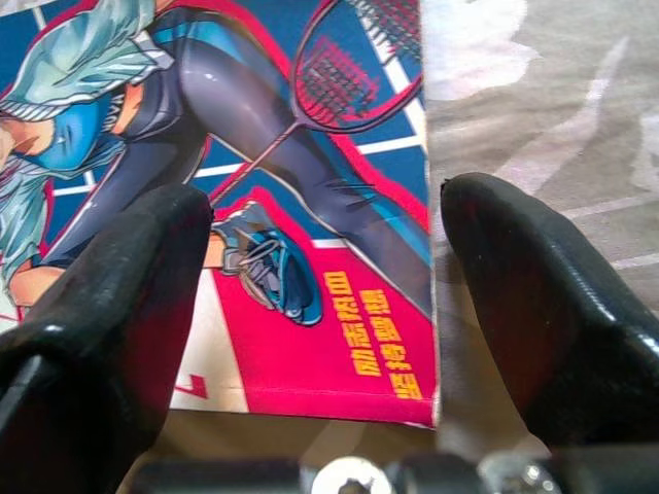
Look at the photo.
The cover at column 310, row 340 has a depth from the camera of 10.7 cm.
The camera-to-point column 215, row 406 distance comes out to 11.2 cm.
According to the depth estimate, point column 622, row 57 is 10.4 cm from the camera.
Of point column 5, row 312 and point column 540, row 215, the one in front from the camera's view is point column 540, row 215.
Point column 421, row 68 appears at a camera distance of 10.8 cm.
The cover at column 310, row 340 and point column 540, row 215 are 6.3 cm apart.
